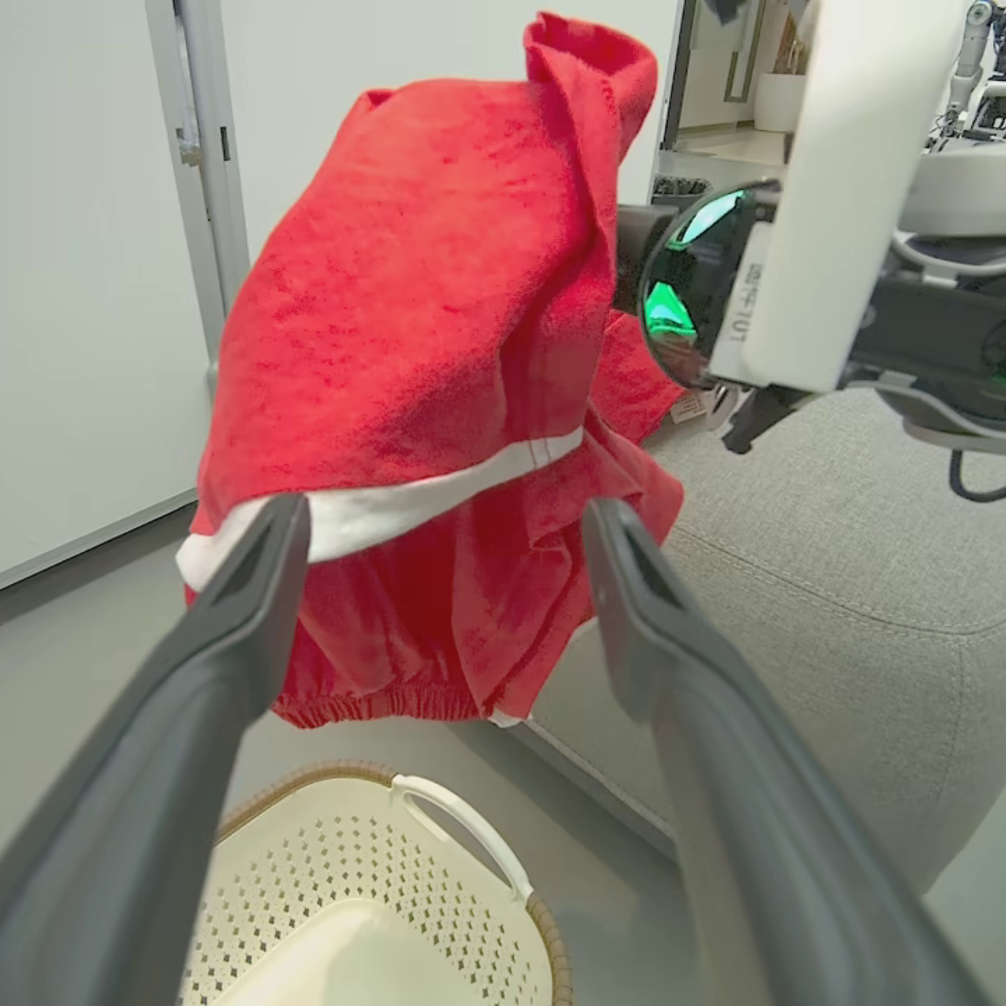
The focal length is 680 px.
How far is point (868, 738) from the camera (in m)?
0.362
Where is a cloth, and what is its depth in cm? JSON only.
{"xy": [417, 347], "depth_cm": 14.6}
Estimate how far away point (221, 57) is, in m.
0.713
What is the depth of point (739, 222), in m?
0.152
